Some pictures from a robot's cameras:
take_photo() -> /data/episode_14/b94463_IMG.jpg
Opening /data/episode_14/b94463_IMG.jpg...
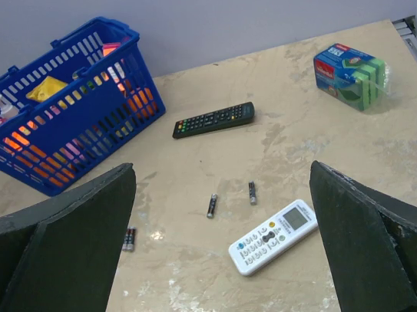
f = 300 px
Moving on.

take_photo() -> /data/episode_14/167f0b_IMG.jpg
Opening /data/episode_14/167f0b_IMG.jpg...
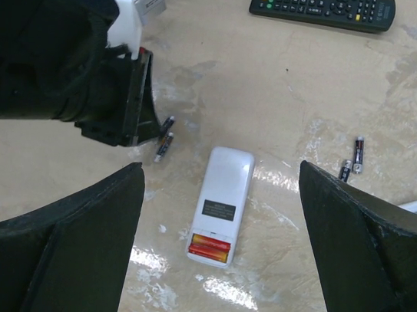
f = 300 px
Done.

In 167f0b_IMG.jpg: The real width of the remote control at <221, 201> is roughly two inches.
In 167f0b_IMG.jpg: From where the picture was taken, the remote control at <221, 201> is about fourteen inches away.
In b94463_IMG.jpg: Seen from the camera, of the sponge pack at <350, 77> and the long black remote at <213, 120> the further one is the long black remote.
